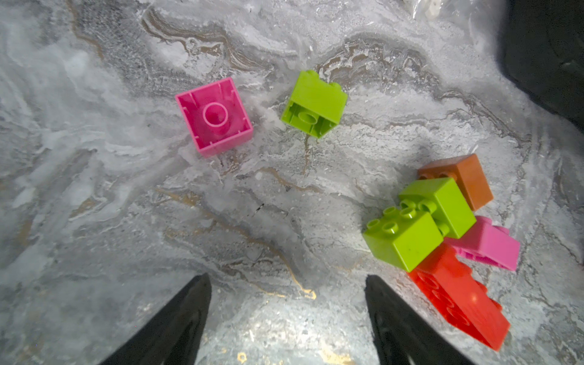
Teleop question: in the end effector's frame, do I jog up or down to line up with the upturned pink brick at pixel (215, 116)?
Up.
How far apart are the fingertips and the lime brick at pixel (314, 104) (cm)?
~9.1 cm.
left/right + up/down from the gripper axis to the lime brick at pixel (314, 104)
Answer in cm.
Right 1.5 cm, up 6.8 cm.
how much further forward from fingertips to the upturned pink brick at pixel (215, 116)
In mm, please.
~59 mm.
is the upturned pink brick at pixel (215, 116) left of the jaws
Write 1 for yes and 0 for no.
1
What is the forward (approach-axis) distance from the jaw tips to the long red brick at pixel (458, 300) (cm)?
~1.4 cm.
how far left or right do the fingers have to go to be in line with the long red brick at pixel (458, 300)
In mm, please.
Right 103 mm.
